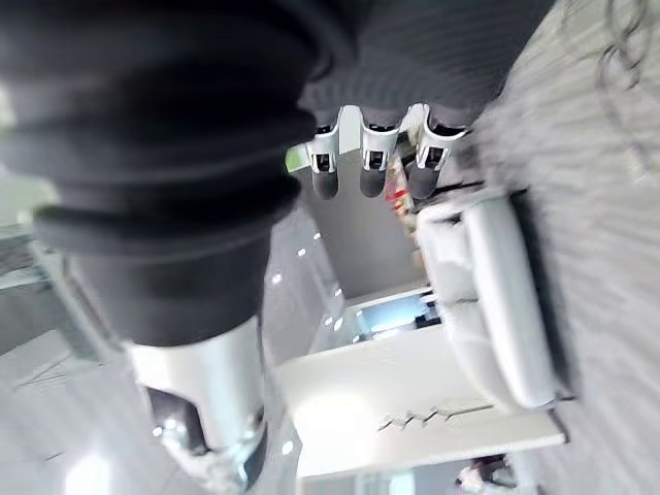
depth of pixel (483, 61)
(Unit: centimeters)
7.0 cm
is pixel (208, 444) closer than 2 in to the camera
no
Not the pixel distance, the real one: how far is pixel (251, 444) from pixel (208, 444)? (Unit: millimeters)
16 mm
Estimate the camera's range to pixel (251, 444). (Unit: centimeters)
10.0 cm
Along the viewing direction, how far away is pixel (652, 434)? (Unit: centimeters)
28.0 cm
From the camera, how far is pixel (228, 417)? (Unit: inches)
3.4 in
